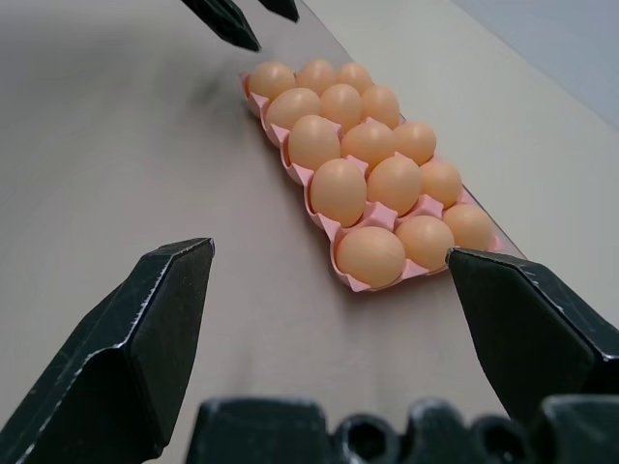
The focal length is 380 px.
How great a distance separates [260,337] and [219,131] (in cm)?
19.1

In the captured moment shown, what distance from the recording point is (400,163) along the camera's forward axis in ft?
0.921

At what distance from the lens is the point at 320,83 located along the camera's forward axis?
1.156ft

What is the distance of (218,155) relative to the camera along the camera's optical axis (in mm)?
307

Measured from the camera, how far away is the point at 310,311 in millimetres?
231

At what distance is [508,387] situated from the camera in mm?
76

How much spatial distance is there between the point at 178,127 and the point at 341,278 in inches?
7.50

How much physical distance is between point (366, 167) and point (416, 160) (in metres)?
0.058

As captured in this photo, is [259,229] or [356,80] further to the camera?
[356,80]

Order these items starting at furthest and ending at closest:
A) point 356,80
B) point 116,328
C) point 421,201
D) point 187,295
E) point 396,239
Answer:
point 356,80, point 421,201, point 396,239, point 187,295, point 116,328

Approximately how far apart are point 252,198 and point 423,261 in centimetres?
13.0

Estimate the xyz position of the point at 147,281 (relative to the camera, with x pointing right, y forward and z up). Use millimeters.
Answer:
(-28, 68, -9)

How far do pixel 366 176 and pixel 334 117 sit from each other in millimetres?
70

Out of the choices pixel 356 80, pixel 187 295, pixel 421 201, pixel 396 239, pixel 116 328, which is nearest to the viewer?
pixel 116 328

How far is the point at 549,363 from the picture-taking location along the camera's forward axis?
6.4 centimetres

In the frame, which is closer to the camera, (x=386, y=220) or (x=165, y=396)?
(x=165, y=396)

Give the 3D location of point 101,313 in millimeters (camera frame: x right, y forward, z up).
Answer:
(-33, 62, -14)

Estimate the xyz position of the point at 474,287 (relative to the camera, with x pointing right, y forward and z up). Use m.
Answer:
(0.040, 0.090, -0.013)

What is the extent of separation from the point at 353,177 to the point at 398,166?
0.042 meters

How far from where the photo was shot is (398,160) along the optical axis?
0.926 feet

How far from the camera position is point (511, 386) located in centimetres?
7.5

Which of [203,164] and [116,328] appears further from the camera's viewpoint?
[203,164]

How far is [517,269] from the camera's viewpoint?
74 mm
